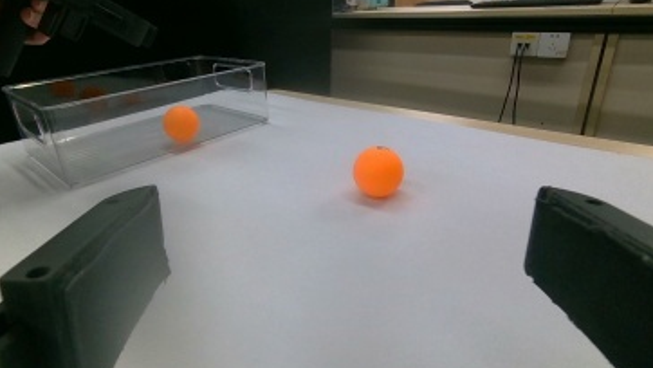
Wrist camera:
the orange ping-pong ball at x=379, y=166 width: 37 millimetres
